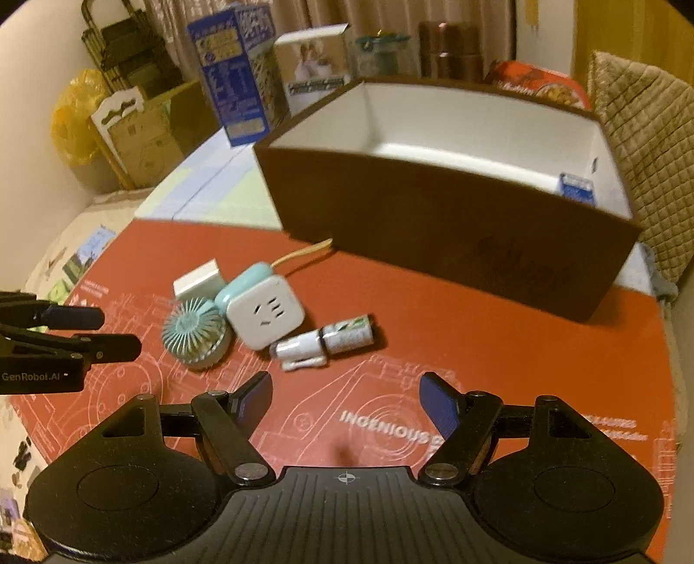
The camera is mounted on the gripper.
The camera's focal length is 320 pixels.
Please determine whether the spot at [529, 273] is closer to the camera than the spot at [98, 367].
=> Yes.
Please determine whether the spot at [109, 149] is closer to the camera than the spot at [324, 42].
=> No.
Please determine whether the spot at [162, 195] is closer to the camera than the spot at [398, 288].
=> No.
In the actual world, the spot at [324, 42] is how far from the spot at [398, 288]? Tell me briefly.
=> About 0.465m.
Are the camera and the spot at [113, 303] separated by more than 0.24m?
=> Yes.
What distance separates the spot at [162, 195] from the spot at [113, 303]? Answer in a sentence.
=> It comes to 0.253m.
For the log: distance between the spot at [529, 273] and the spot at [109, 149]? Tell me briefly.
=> About 1.598m.
